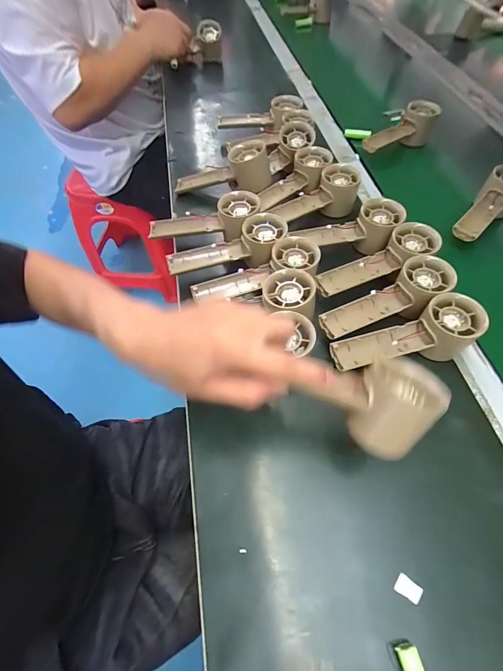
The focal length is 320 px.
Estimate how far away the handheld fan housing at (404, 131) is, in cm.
56.8
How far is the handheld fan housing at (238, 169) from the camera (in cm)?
49.8
